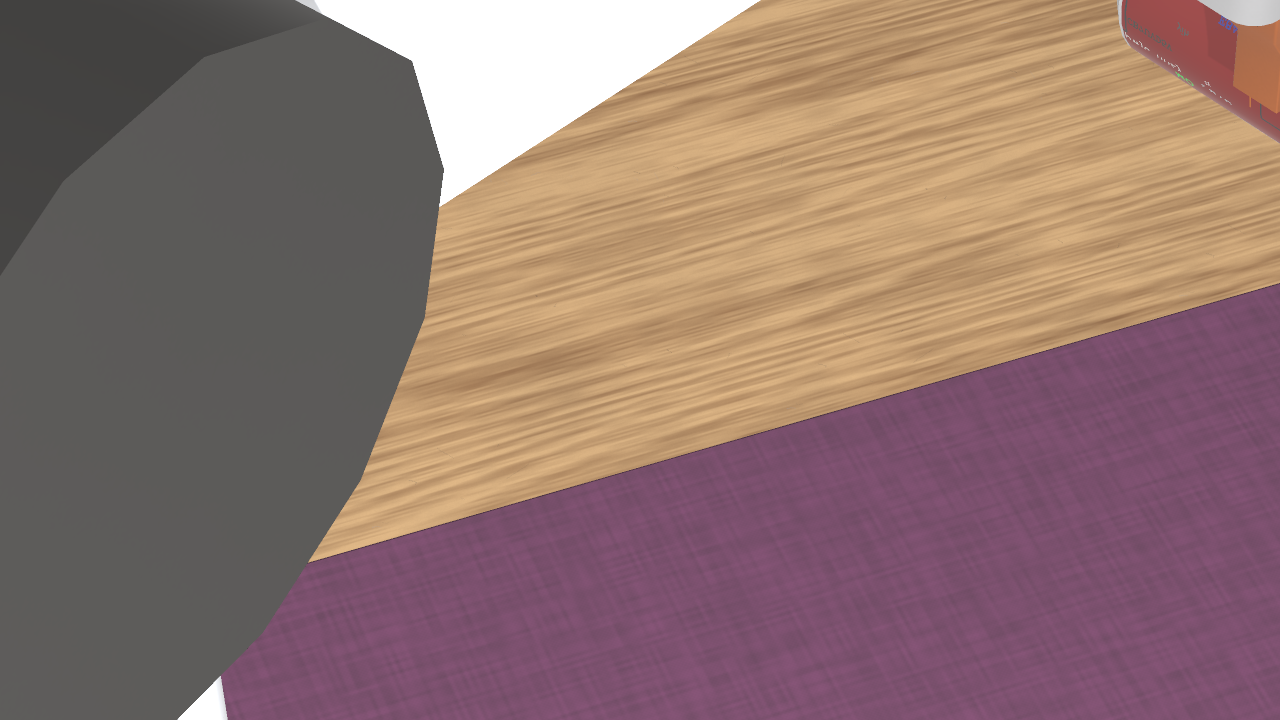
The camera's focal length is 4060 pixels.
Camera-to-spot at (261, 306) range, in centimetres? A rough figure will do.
About 48 centimeters

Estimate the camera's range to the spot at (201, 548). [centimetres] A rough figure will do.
About 49 centimeters

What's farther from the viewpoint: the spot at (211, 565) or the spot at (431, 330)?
The spot at (431, 330)

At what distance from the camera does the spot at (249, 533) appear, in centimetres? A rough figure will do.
About 50 centimeters

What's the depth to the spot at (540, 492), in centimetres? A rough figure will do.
About 212 centimeters

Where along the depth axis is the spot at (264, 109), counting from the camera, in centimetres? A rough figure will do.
About 46 centimeters

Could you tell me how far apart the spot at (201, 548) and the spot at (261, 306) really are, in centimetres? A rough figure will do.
About 3 centimeters

